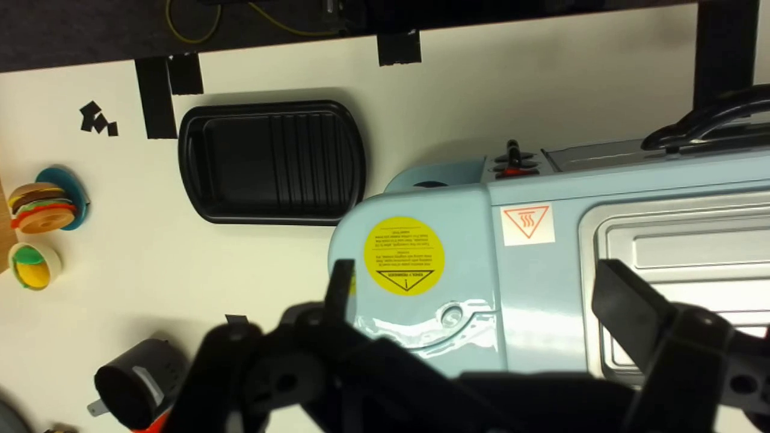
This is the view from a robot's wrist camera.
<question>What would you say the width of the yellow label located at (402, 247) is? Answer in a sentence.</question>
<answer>The estimated width of the yellow label located at (402, 247) is 6.5 cm.</answer>
